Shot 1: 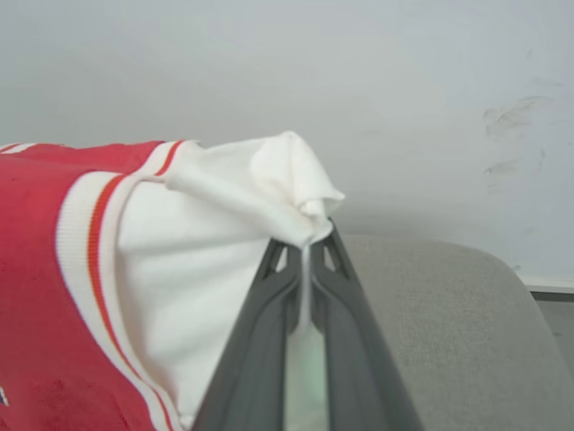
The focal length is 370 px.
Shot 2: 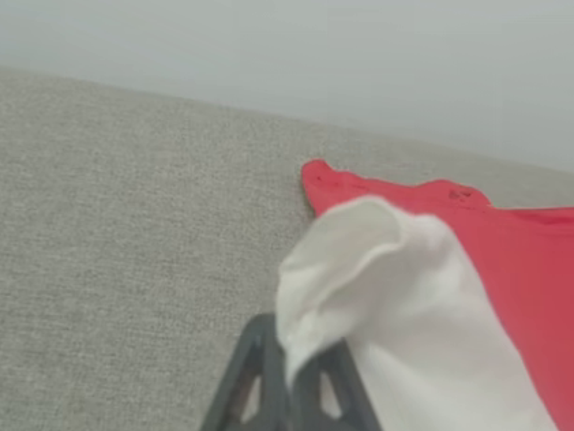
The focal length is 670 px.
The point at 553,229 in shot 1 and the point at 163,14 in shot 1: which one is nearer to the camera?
the point at 163,14 in shot 1
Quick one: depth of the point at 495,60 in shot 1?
42.6 cm
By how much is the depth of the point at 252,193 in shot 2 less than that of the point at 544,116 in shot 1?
14.1 cm
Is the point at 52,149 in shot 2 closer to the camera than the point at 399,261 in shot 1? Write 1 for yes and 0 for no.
1
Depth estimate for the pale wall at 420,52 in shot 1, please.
42.9 cm
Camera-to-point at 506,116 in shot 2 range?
61.6 cm
